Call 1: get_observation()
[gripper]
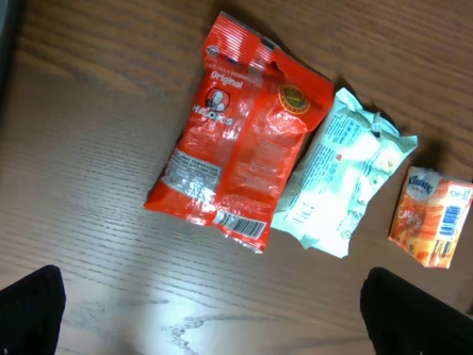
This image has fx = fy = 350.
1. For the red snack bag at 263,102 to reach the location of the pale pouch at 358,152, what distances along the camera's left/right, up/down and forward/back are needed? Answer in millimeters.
82 right, 37 down, 24 forward
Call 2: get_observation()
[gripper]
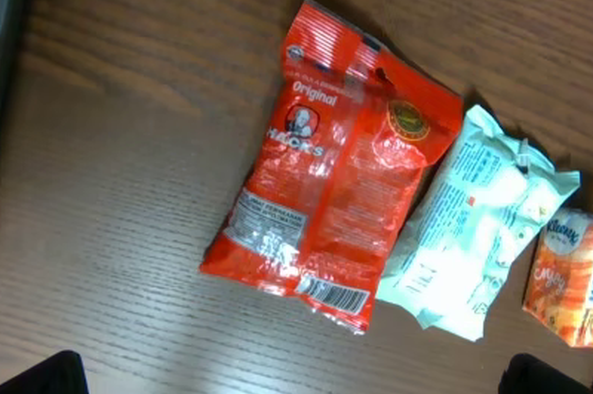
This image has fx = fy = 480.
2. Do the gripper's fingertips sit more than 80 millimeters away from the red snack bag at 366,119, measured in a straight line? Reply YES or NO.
YES
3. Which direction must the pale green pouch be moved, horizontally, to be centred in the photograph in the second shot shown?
left
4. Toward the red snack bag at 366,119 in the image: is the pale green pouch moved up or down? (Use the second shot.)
up
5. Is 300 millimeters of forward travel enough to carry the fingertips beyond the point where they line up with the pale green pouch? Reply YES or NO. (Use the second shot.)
YES
